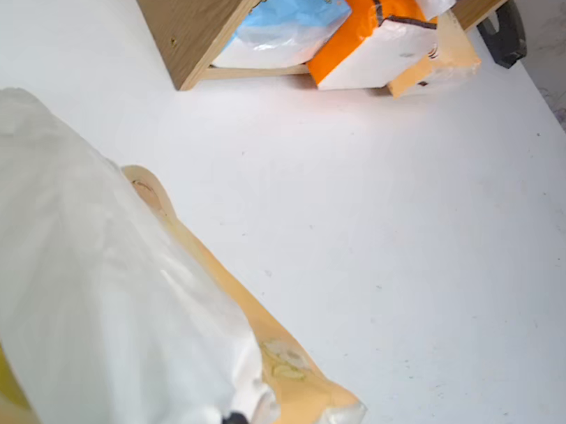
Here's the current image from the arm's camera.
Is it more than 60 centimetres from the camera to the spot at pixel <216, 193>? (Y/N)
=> N
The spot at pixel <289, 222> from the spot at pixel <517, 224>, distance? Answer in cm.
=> 29.8
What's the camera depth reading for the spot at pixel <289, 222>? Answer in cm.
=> 32.3
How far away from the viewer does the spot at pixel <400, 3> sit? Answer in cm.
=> 34.0
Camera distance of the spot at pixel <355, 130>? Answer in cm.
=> 41.9
